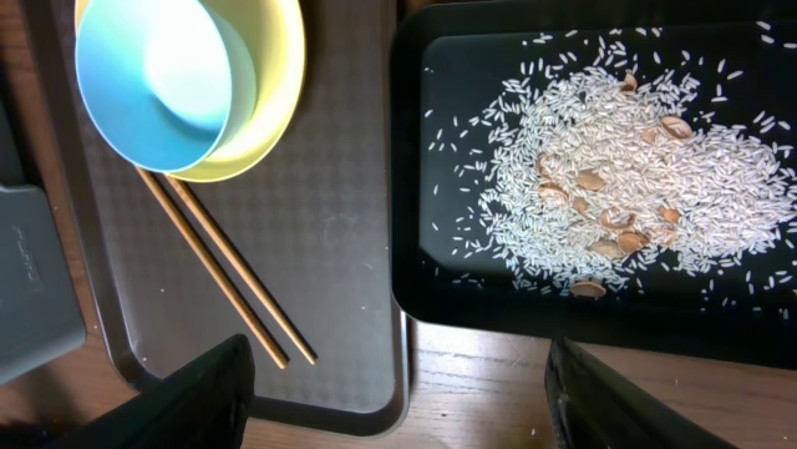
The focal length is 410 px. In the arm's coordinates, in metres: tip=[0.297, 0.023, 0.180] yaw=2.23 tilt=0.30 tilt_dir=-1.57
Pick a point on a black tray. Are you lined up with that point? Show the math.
Black tray: at (461, 51)
Spot straight below the gripper: (464, 208)
Offset right in the picture ≈ -0.005 m
Offset up in the picture ≈ 0.099 m
Picture right, in the arm's axes = (cos(yaw), sin(yaw)) = (cos(2.23), sin(2.23)) = (-0.612, 0.790)
Picture up, in the arm's axes = (-sin(yaw), cos(yaw)) = (-0.790, -0.612)
Move = offset right * picture right + offset up * picture up = -0.005 * (-0.612, 0.790) + 0.099 * (-0.790, -0.612) = (-0.075, -0.065) m
Goal = tip + move = (0.297, 0.023) + (-0.075, -0.065) = (0.222, -0.042) m
Distance to move = sqrt((-0.075)^2 + (-0.065)^2) = 0.099 m
Lined up (within 0.02 m)? 0.099 >= 0.02, so no
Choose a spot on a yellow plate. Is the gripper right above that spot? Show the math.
Yellow plate: at (280, 87)
Spot straight below the gripper: (464, 208)
Offset right in the picture ≈ -0.128 m
Offset up in the picture ≈ 0.080 m
Picture right, in the arm's axes = (cos(yaw), sin(yaw)) = (cos(2.23), sin(2.23)) = (-0.612, 0.790)
Picture up, in the arm's axes = (-sin(yaw), cos(yaw)) = (-0.790, -0.612)
Move = offset right * picture right + offset up * picture up = -0.128 * (-0.612, 0.790) + 0.080 * (-0.790, -0.612) = (0.015, -0.150) m
Goal = tip + move = (0.297, 0.023) + (0.015, -0.150) = (0.312, -0.127) m
Distance to move = sqrt(0.015^2 + (-0.150)^2) = 0.151 m
Lined up (within 0.02 m)? 0.151 >= 0.02, so no
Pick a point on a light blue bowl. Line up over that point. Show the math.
Light blue bowl: at (165, 76)
Spot straight below the gripper: (464, 208)
Offset right in the picture ≈ -0.226 m
Offset up in the picture ≈ 0.090 m
Picture right, in the arm's axes = (cos(yaw), sin(yaw)) = (cos(2.23), sin(2.23)) = (-0.612, 0.790)
Picture up, in the arm's axes = (-sin(yaw), cos(yaw)) = (-0.790, -0.612)
Move = offset right * picture right + offset up * picture up = -0.226 * (-0.612, 0.790) + 0.090 * (-0.790, -0.612) = (0.067, -0.234) m
Goal = tip + move = (0.297, 0.023) + (0.067, -0.234) = (0.364, -0.211) m
Distance to move = sqrt(0.067^2 + (-0.234)^2) = 0.243 m
Lined up to begin with (within 0.02 m)? 0.243 >= 0.02, so no
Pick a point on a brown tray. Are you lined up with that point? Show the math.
Brown tray: at (300, 211)
Spot straight below the gripper: (464, 208)
Offset right in the picture ≈ -0.122 m
Offset up in the picture ≈ -0.009 m
Picture right, in the arm's axes = (cos(yaw), sin(yaw)) = (cos(2.23), sin(2.23)) = (-0.612, 0.790)
Picture up, in the arm's axes = (-sin(yaw), cos(yaw)) = (-0.790, -0.612)
Move = offset right * picture right + offset up * picture up = -0.122 * (-0.612, 0.790) + (-0.009) * (-0.790, -0.612) = (0.082, -0.091) m
Goal = tip + move = (0.297, 0.023) + (0.082, -0.091) = (0.379, -0.068) m
Distance to move = sqrt(0.082^2 + (-0.091)^2) = 0.122 m
Lined up (within 0.02 m)? 0.122 >= 0.02, so no
